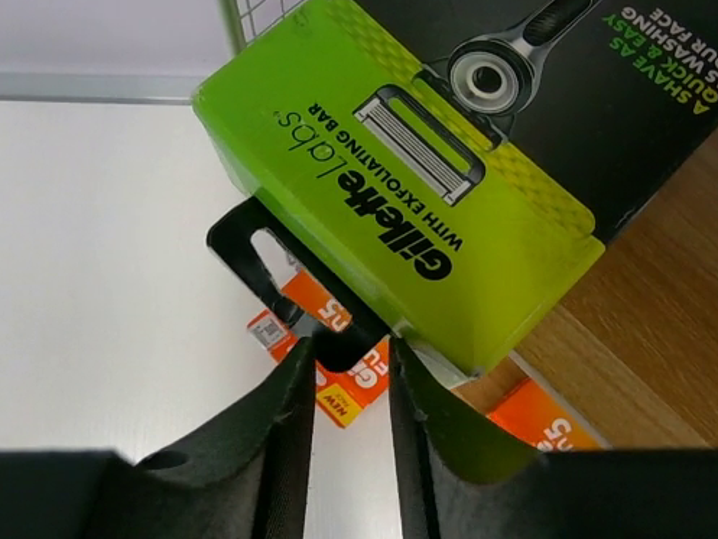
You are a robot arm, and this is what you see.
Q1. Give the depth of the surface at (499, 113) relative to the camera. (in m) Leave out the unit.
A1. 0.131

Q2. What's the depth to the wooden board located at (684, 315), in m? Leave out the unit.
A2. 0.179

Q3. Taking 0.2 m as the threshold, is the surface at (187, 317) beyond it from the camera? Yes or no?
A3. yes

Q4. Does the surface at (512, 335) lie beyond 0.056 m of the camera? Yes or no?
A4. yes

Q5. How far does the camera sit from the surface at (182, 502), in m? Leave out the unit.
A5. 0.043

